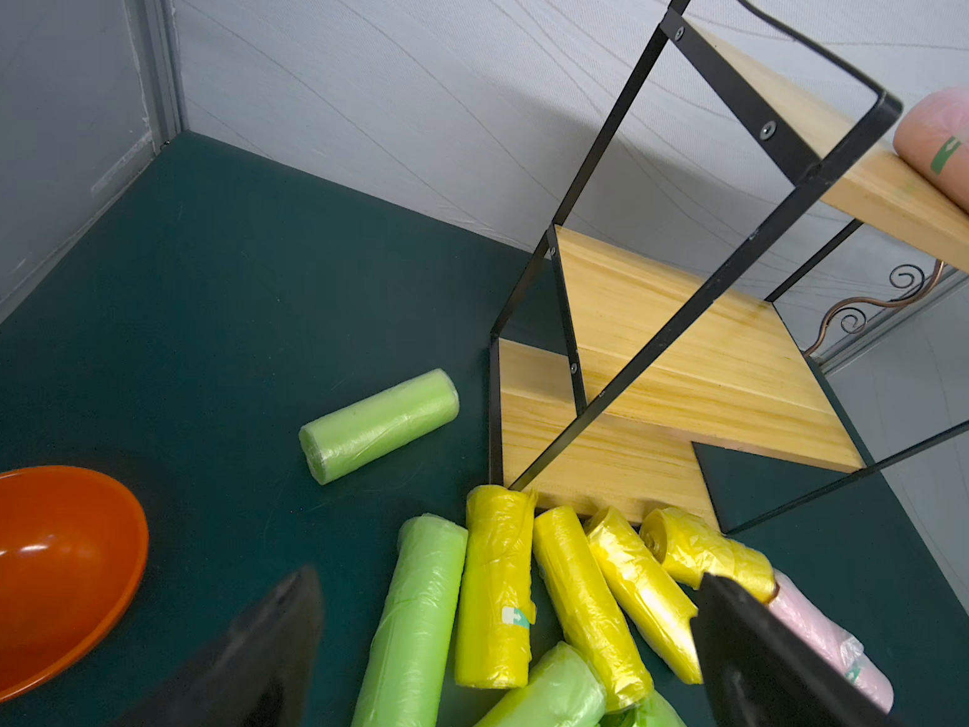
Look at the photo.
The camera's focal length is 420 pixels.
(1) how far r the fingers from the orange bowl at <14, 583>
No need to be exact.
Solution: The gap is 33 centimetres.
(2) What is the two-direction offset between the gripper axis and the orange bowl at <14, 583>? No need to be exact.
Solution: Move the gripper 28 centimetres to the left and 13 centimetres down.
